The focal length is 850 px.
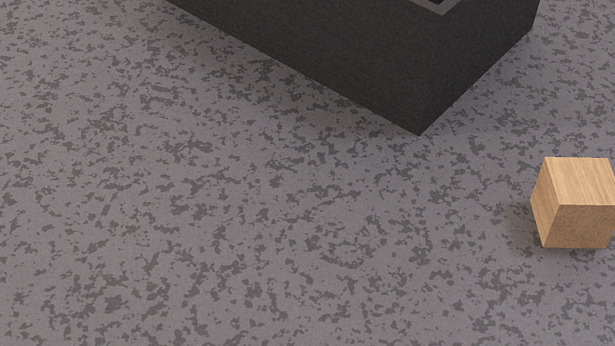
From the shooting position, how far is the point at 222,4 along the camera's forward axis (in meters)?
0.764

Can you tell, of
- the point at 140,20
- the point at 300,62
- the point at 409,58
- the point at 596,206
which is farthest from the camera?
the point at 140,20

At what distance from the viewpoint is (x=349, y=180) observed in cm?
66.0

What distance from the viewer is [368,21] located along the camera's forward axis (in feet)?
2.173

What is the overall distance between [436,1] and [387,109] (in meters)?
0.182

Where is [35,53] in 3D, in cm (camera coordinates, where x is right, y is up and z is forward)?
(-24.0, 10.5, 74.9)

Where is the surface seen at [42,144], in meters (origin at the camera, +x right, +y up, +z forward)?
(-0.209, 0.023, 0.671)

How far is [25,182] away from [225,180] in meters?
0.151

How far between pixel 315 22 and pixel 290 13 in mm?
26

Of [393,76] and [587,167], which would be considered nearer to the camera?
[587,167]

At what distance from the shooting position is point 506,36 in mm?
759

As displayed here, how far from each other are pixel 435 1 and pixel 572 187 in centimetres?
29.9

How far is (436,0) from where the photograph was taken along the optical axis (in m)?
0.832

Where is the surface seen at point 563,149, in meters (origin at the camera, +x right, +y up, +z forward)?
(0.210, 0.019, 0.696)

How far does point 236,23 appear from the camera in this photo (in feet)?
2.516

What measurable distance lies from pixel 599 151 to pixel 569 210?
0.126 metres

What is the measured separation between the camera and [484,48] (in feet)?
2.385

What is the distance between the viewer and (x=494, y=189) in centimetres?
66.1

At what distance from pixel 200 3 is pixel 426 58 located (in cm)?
24.5

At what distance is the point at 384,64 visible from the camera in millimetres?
677

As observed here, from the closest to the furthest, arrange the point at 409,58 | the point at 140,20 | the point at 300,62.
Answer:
the point at 409,58 → the point at 300,62 → the point at 140,20

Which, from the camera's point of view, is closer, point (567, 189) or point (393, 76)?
point (567, 189)
